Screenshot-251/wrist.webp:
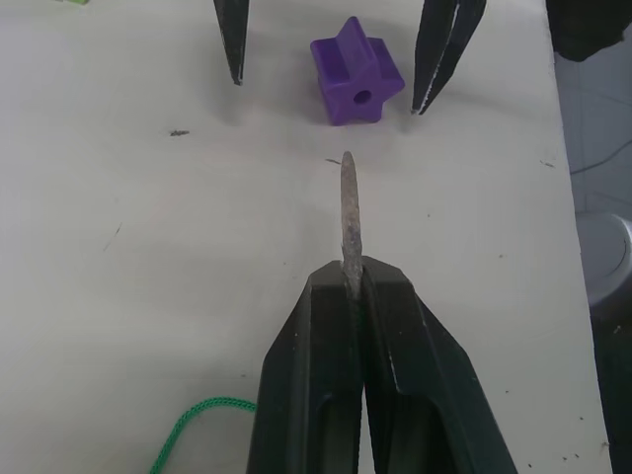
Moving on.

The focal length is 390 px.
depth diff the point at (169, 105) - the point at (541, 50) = -2.1 inches
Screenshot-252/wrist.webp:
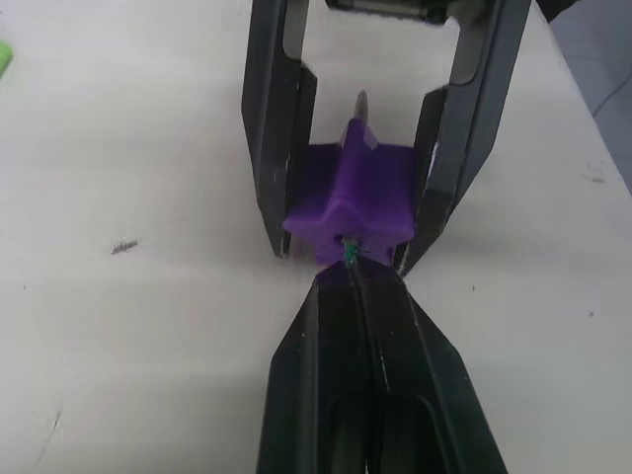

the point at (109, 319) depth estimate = 4.0 inches
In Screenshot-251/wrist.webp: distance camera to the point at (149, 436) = 3.9 inches
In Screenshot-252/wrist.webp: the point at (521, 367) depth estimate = 3.9 inches
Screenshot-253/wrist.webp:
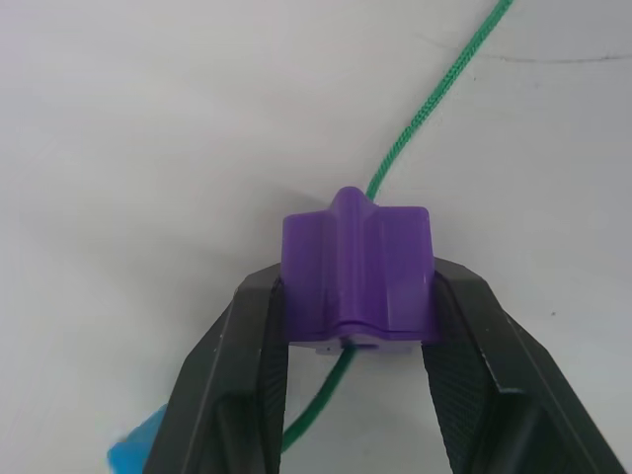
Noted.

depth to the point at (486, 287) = 2.9 inches
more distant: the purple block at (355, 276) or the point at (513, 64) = The point at (513, 64)
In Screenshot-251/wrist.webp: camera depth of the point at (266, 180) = 5.6 inches
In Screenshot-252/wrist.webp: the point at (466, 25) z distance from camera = 3.4 inches
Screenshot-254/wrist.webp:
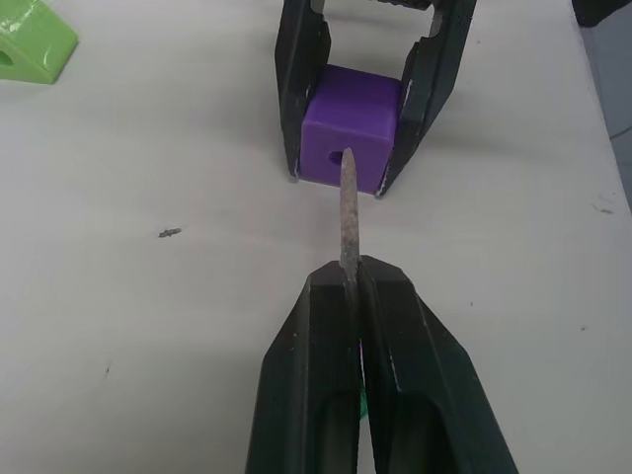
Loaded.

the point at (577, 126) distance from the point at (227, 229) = 5.9 inches
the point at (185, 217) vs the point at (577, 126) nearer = The point at (185, 217)
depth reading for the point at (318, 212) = 5.3 inches
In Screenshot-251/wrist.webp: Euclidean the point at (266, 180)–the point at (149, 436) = 3.5 inches
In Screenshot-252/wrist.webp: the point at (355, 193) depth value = 3.5 inches
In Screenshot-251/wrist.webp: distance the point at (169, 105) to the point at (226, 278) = 3.1 inches
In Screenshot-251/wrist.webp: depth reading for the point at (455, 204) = 5.9 inches
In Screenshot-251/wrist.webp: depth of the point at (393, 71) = 5.9 inches
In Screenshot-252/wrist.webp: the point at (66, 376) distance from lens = 3.7 inches
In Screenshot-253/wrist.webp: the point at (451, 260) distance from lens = 4.1 inches
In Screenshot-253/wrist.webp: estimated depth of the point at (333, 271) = 3.0 inches
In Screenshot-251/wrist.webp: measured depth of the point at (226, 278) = 4.8 inches
